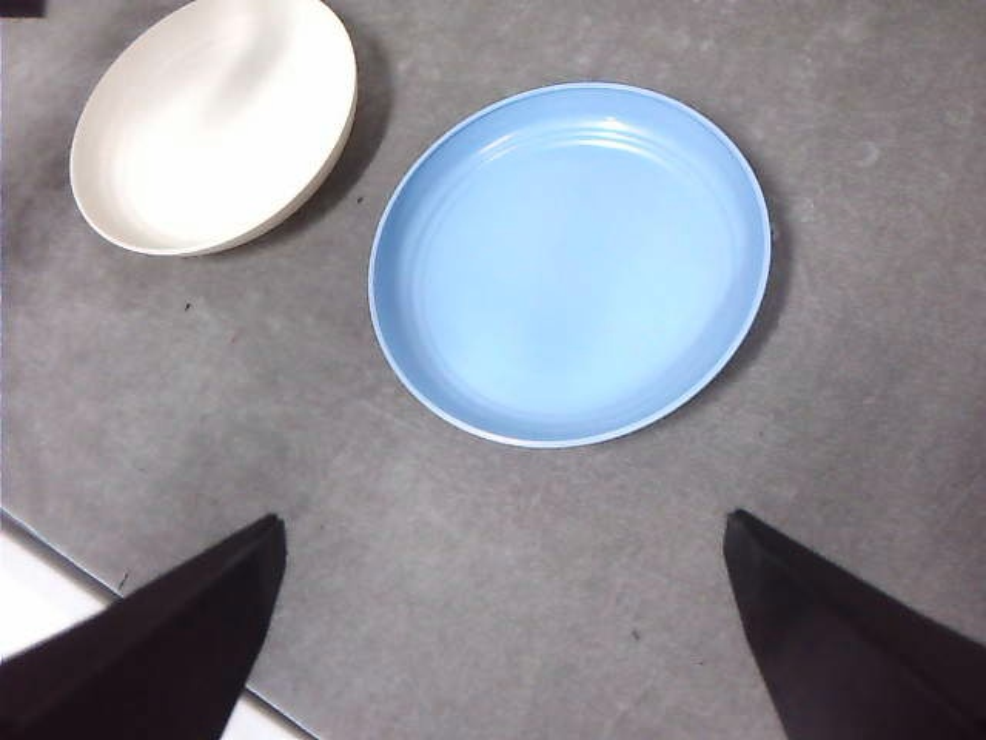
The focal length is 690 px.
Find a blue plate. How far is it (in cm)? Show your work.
Position in the image: (569, 261)
Opposite edges: (368, 265), (771, 265)
Size in pixels = 771 − 368 = 403 px
Physical size ≈ 19.8 cm
Depth = focal length × physical size / size in pixels = 690 × 19.8 / 403 = 33.9 cm
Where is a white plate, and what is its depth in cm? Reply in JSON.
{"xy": [216, 125], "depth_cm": 45.3}
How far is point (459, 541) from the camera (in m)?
0.332
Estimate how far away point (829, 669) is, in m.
0.090
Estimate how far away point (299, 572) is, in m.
0.345
